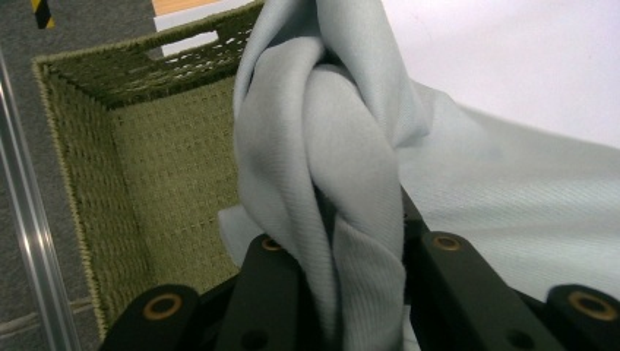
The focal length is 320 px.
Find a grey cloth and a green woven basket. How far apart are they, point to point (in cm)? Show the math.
Grey cloth: pixel (328, 106), depth ~ 8.0 cm
Green woven basket: pixel (138, 107), depth ~ 40.4 cm
Difference in the image plane ~ 23.4 cm
Depth difference = 40.4 - 8.0 = 32.4 cm
Distance = sqrt(difference in the image plane**2 + depth difference**2) = sqrt(23.4**2 + 32.4**2) = 40.0 cm
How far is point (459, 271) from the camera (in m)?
0.066
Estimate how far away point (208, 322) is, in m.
0.068
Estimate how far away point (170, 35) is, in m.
0.317
